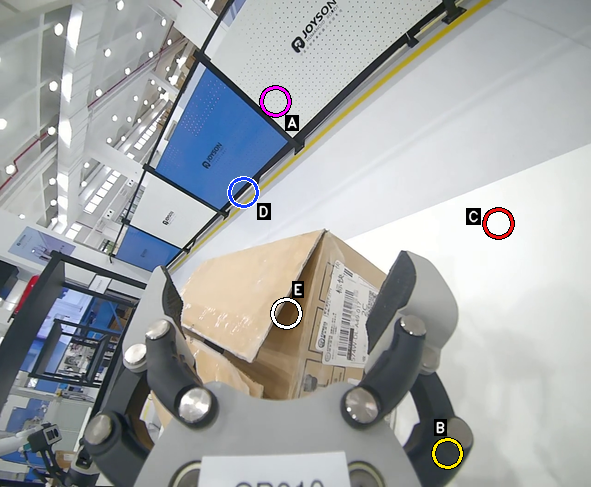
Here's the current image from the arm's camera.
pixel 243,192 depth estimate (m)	2.780
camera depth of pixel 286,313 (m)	0.189
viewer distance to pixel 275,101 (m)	1.891
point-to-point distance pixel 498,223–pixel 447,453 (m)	0.263
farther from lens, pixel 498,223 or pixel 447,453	pixel 498,223
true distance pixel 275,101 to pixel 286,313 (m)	2.183
